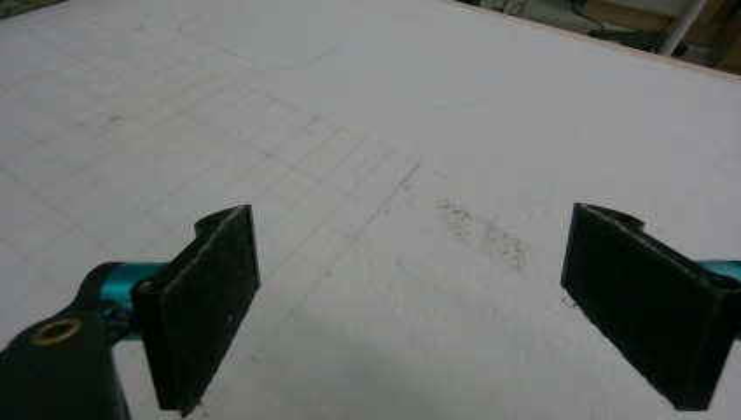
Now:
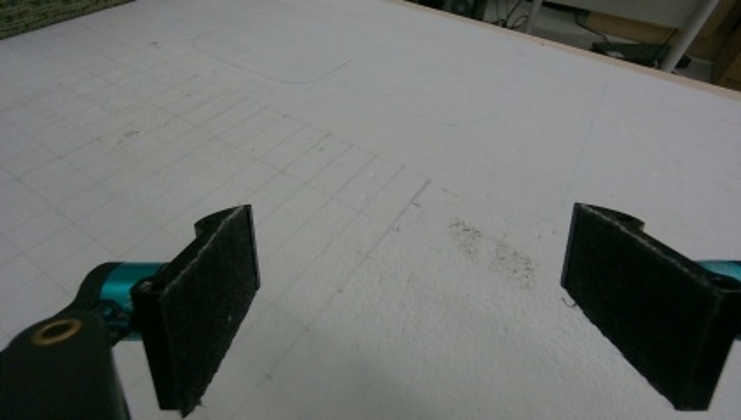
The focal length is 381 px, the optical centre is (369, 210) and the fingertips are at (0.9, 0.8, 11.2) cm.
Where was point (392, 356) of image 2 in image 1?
[379, 337]
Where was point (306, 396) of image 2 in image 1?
[292, 378]
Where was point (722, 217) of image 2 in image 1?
[716, 199]
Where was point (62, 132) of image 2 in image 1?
[44, 117]
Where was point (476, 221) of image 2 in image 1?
[466, 203]
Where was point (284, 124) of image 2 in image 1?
[272, 108]
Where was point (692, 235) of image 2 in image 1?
[686, 216]
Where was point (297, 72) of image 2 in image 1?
[286, 57]
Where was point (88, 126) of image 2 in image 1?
[71, 112]
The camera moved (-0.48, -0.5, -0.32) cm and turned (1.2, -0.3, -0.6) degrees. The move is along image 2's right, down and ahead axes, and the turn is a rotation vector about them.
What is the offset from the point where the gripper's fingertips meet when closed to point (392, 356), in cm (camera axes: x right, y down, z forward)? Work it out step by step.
In image 1: (379, 337)
Lens distortion: small
Without the rotation = (379, 337) rotated by (-1.2, 0.3, 0.6) degrees = (380, 346)
Disparity in x = 380 − 392 = -12 px
Pixels from centre = 380 − 369 = 11 px
Depth = (focal length × move right − pixels from centre × move ahead) / disparity = (381 × (-0.48) − 11 × (-0.32)) / (-12) = (-182.88 − (-3.52)) / (-12) = -179.36 / (-12) = 14.9 cm
Right of the camera = (x − centre x) × depth / focal length = (392 − 369) × 14.9 / 381 = 0.9 cm
Down from the camera = (y − centre y) × depth / focal length = (356 − 210) × 14.9 / 381 = 5.7 cm
Offset = (right, down, depth) − fingertips = (0.9, 5.7, 14.9) − (0.9, 0.8, 11.2) = (0.0, 4.9, 3.7) cm
Between the fingers? no
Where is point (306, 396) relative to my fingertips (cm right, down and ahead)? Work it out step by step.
In image 1: (292, 378)
Lens distortion: small
Without the rotation = (292, 378) rotated by (-1.2, 0.3, 0.6) degrees = (292, 387)
Disparity in x = 292 − 306 = -14 px
Pixels from centre = 292 − 369 = -77 px
Depth = (focal length × move right − pixels from centre × move ahead) / disparity = (381 × (-0.48) − (-77) × (-0.32)) / (-14) = (-182.88 − 24.64) / (-14) = -207.52 / (-14) = 14.8 cm
Right of the camera = (x − centre x) × depth / focal length = (306 − 369) × 14.8 / 381 = -2.4 cm
Down from the camera = (y − centre y) × depth / focal length = (396 − 210) × 14.8 / 381 = 7.2 cm
Offset = (right, down, depth) − fingertips = (-2.4, 7.2, 14.8) − (0.9, 0.8, 11.2) = (-3.3, 6.4, 3.6) cm
Between the fingers? no
